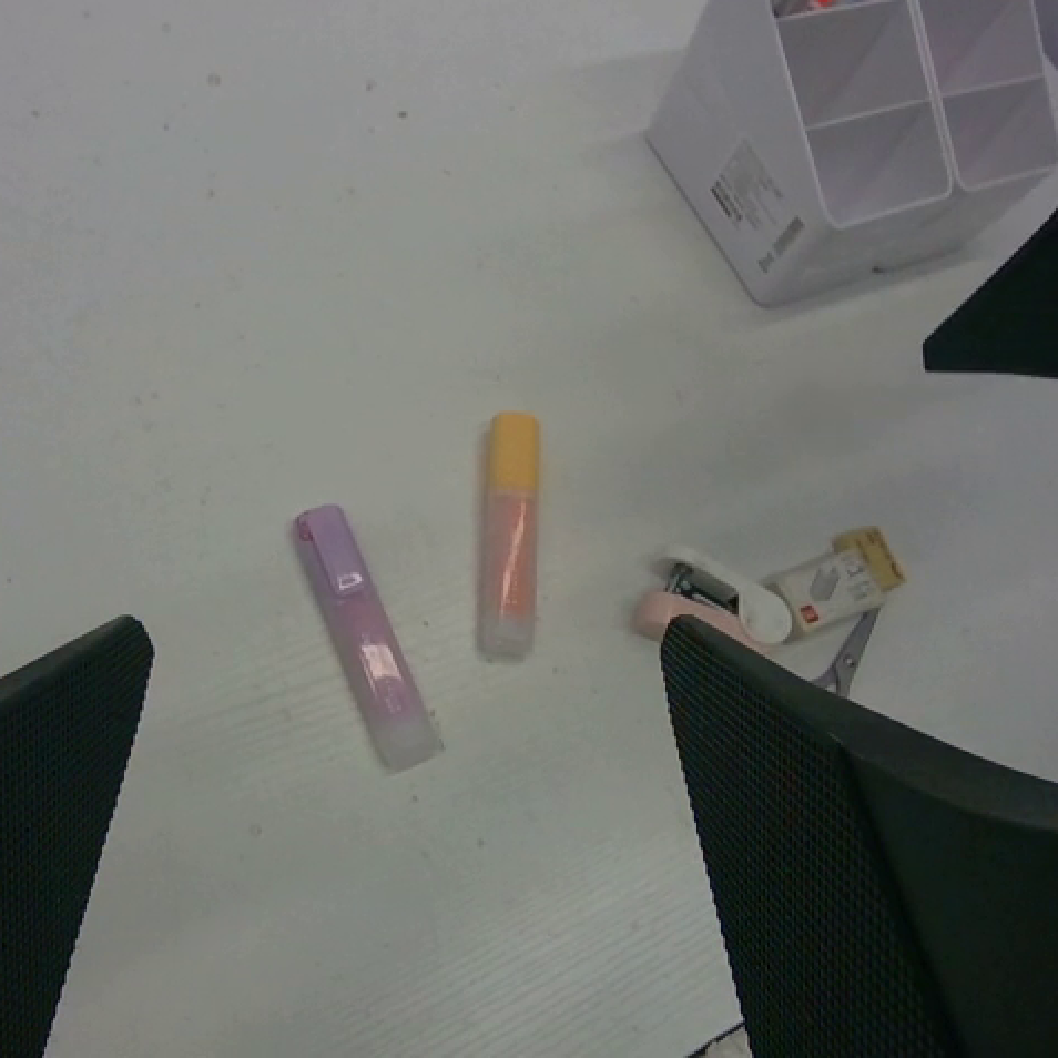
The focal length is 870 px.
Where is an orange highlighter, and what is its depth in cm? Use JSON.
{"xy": [513, 446], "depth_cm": 41.1}
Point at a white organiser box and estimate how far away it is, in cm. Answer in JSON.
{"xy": [850, 138], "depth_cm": 45.8}
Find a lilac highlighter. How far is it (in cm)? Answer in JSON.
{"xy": [391, 704], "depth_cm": 36.1}
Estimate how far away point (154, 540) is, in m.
0.376
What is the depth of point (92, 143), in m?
0.451
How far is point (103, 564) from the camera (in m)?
0.367
